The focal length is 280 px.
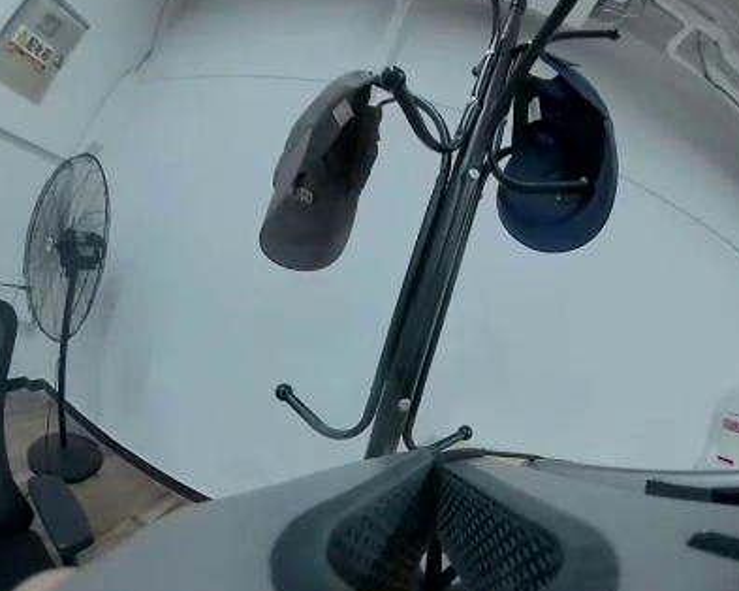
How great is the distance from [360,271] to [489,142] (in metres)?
0.93

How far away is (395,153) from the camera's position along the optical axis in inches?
48.83

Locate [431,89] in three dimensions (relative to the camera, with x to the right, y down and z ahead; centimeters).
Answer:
(27.5, -107.8, 129.6)

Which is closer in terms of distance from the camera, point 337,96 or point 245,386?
point 337,96

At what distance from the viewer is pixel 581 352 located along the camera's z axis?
1042 millimetres

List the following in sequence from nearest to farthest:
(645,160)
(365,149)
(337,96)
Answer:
1. (337,96)
2. (365,149)
3. (645,160)

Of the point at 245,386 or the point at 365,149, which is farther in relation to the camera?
the point at 245,386

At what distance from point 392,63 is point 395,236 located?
1036 mm

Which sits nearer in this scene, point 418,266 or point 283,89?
point 418,266

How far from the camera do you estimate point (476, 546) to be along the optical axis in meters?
0.07

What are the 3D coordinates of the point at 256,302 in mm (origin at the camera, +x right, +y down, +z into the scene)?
(-492, 25, 1247)

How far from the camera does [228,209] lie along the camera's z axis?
1332mm

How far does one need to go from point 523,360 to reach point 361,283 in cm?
76.7

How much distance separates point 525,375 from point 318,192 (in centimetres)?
110.0

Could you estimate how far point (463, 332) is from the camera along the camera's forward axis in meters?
1.13

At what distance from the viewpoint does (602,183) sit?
226 mm

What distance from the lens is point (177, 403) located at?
1.26m

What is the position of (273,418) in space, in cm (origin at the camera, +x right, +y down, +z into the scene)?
(-43.3, 52.6, 118.8)

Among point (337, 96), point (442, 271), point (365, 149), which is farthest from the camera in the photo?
point (365, 149)

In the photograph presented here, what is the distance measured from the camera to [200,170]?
54.89 inches

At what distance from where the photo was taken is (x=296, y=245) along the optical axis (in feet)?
1.24

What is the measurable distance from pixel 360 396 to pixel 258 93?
1.65 meters

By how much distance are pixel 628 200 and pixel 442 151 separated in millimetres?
1547
